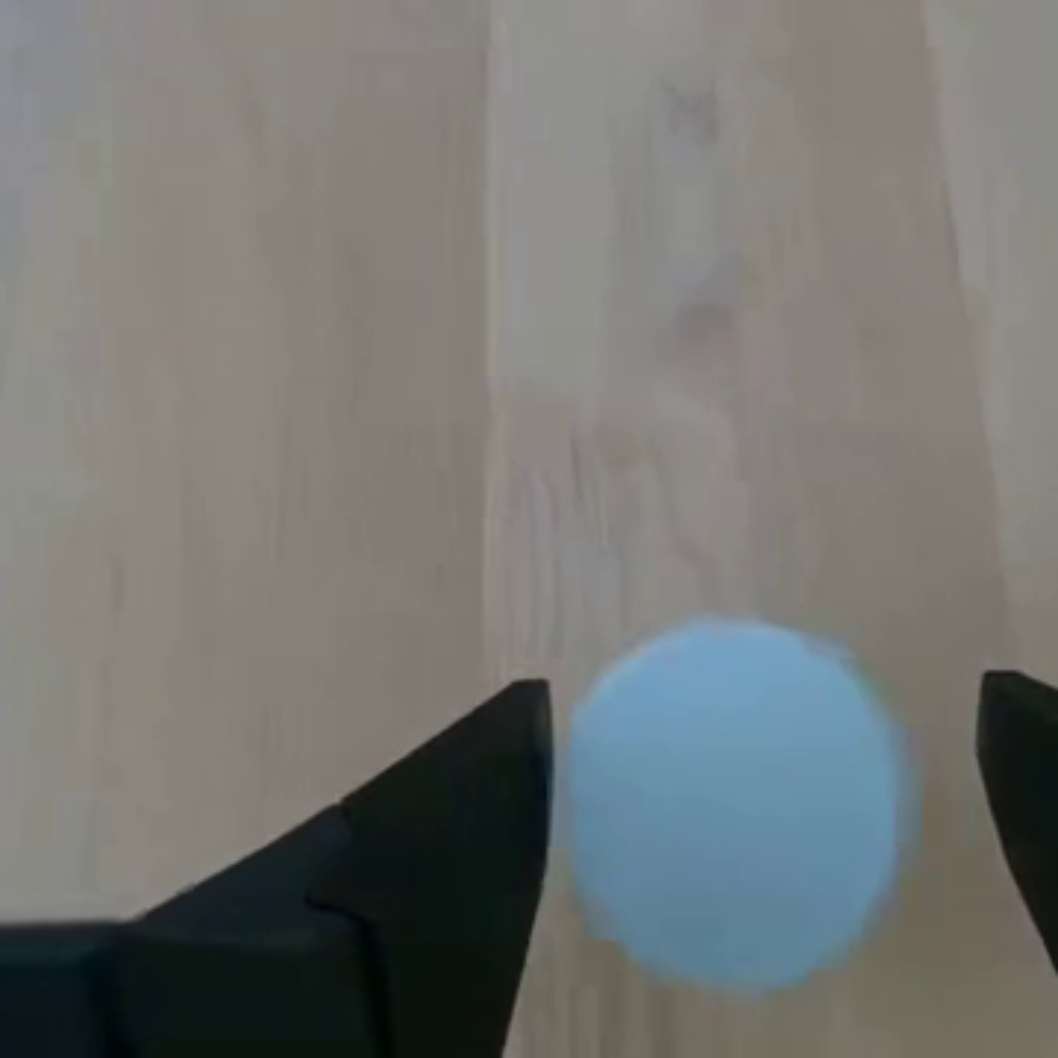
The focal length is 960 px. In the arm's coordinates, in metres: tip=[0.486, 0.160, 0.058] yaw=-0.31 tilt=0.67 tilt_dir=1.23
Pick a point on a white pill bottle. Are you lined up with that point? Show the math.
White pill bottle: pixel (736, 794)
Going straight down, the gripper lands at: (760, 704)
Error right in the picture ≈ -0.005 m
Error up in the picture ≈ -0.011 m
Picture right, in the arm's axes = (cos(yaw), sin(yaw)) = (cos(-0.31), sin(-0.31)) = (0.952, -0.305)
Picture up, in the arm's axes = (-sin(yaw), cos(yaw)) = (0.305, 0.952)
Move = error right × picture right + error up × picture up = -0.005 × (0.952, -0.305) + (-0.011) × (0.305, 0.952) = (-0.008, -0.009) m
Target = tip + move = (0.486, 0.160) + (-0.008, -0.009) = (0.478, 0.151) m
Distance to move = √((-0.008)² + (-0.009)²) = 0.012 m
Lined up (within 0.02 m)? 0.012 < 0.02, so yes
